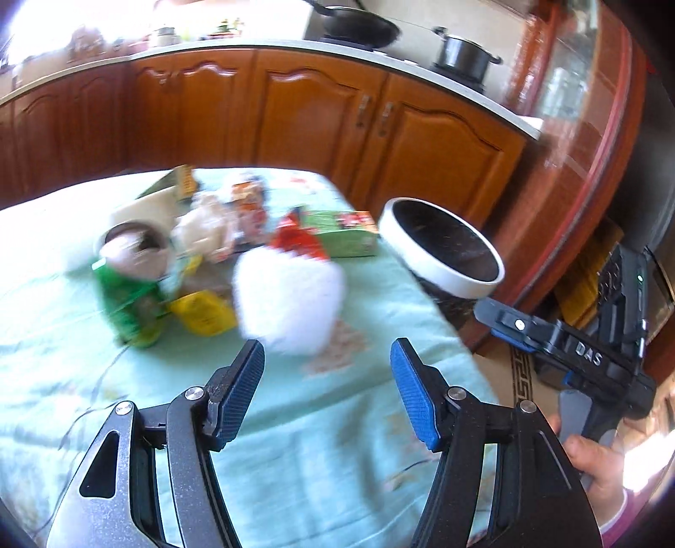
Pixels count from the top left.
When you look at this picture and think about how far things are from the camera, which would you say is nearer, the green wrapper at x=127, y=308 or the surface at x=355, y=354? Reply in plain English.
Of the green wrapper at x=127, y=308 and the surface at x=355, y=354, the camera is closer to the green wrapper at x=127, y=308.
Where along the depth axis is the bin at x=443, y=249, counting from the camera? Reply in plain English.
The camera depth at the bin at x=443, y=249 is 17.7 inches.
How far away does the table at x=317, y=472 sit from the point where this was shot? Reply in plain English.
The table at x=317, y=472 has a depth from the camera of 5.0 inches.
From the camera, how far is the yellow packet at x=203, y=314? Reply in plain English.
The yellow packet at x=203, y=314 sits 6.2 inches from the camera.
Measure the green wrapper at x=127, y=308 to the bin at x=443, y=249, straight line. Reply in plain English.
Going straight from the green wrapper at x=127, y=308 to the bin at x=443, y=249 covers 18.8 inches.
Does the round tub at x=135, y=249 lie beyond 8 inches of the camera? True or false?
False
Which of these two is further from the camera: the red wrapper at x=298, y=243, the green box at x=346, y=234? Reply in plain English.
Of the red wrapper at x=298, y=243 and the green box at x=346, y=234, the one with the larger depth is the green box.
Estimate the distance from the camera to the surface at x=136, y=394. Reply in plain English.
The surface at x=136, y=394 lies at roughly 5.1 inches from the camera.
